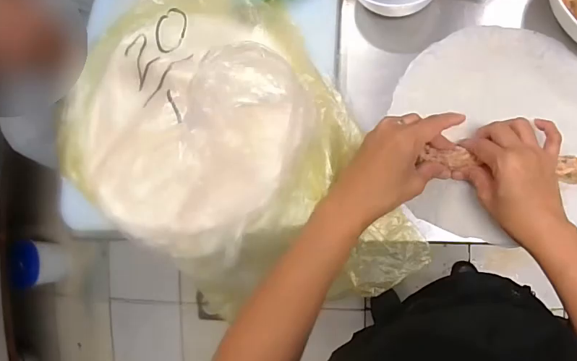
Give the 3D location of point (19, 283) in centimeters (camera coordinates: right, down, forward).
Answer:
(-96.0, 29.6, 131.0)

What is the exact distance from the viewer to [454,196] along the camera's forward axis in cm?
42.0

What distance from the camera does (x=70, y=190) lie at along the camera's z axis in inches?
19.76

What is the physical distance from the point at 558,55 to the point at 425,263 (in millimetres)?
280

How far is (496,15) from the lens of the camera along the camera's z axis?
1075 mm

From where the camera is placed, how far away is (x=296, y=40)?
0.459 metres

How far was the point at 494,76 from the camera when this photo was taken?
0.429 metres

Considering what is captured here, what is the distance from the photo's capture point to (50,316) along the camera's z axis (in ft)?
4.862

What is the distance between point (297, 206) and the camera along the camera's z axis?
42.6 centimetres

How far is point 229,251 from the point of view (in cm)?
40.8

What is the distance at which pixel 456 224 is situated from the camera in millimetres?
416

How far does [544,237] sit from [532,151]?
7.9cm

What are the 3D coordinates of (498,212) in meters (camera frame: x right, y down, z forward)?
(0.183, 0.025, 0.358)

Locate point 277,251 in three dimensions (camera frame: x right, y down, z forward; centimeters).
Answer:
(-1.2, 6.7, 42.5)
